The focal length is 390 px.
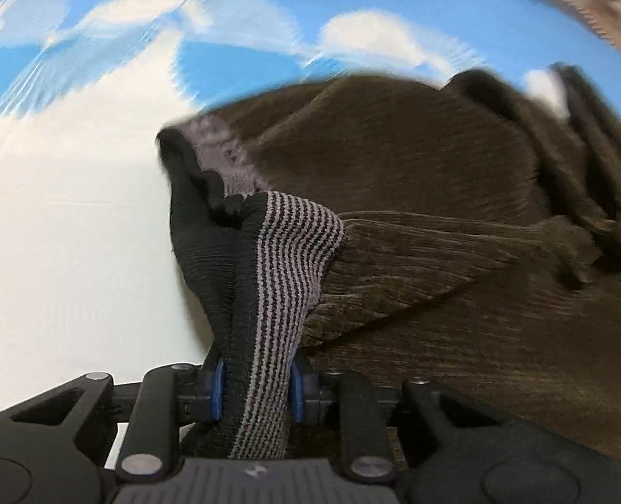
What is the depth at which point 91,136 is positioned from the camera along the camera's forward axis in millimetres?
270

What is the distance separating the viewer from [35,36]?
12.97 inches

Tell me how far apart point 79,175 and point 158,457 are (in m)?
0.257

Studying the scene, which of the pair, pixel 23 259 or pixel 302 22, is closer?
pixel 23 259

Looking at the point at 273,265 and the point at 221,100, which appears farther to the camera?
the point at 221,100

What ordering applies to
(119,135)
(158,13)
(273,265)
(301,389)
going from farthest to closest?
1. (158,13)
2. (119,135)
3. (273,265)
4. (301,389)

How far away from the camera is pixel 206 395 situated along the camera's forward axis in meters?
0.099

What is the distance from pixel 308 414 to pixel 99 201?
0.220 m

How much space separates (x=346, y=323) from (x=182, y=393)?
7.9 cm

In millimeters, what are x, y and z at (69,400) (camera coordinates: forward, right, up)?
(76, -57, -36)

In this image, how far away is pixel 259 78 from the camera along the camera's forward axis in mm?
342

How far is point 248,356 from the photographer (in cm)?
11.9

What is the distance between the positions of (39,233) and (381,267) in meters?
0.223

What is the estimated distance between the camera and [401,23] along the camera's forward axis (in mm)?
472

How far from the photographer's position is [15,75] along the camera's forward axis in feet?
0.956

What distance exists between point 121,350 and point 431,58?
466 millimetres

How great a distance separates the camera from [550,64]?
55.4cm

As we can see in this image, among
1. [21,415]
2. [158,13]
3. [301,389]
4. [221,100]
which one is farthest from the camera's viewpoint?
[158,13]

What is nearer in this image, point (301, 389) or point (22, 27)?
point (301, 389)

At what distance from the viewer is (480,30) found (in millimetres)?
539

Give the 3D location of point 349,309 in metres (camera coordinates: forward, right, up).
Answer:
(0.157, 0.016, -0.023)

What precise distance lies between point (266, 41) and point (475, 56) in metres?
0.306

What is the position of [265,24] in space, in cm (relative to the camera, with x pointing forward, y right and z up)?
(39.7, -4.4, 26.5)
